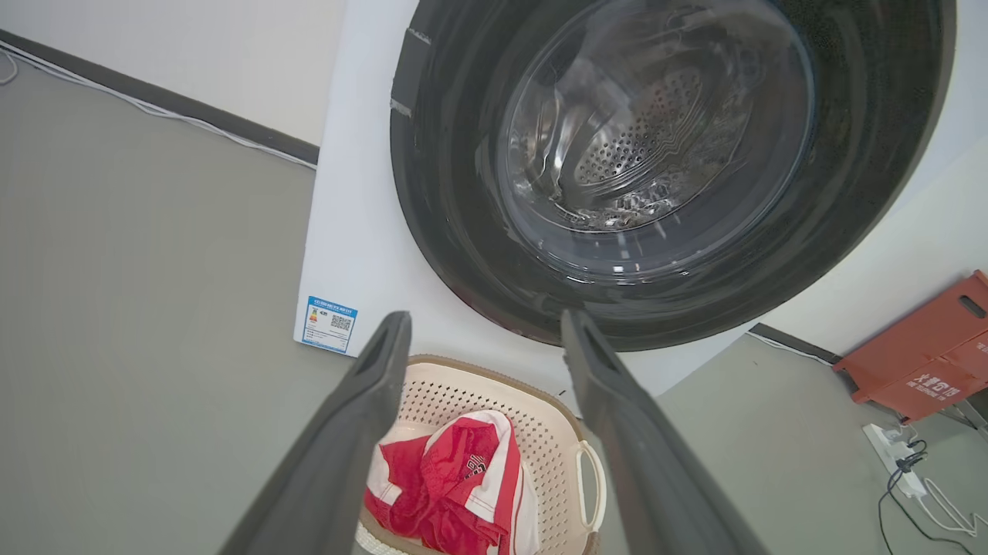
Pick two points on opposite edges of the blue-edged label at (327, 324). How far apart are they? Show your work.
Real size ≈ 7.0 cm
Endpoints: (305, 318), (351, 332)
Apparent size = √((351 − 305)² + (332 − 318)²) = 48 px
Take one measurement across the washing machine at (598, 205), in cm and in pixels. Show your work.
Real size ≈ 60.9 cm
Endpoints: (312, 205), (892, 205)
Apparent size = 892 − 312 = 580 px
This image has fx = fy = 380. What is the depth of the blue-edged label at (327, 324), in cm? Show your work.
Depth = focal length × real size ÷ apparent size = 380 × 7.0 ÷ 48 = 55.4 cm
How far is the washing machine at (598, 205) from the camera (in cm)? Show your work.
Depth = focal length × real size ÷ apparent size = 380 × 60.9 ÷ 580 = 39.9 cm
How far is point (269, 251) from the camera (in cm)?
72.7
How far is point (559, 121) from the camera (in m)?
0.380
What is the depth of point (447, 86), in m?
0.322
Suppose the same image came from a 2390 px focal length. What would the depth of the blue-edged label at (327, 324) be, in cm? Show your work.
Depth = focal length × real size ÷ apparent size = 2390 × 7.0 ÷ 48 = 348.5 cm
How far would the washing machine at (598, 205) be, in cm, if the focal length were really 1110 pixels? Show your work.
Depth = focal length × real size ÷ apparent size = 1110 × 60.9 ÷ 580 = 116.5 cm
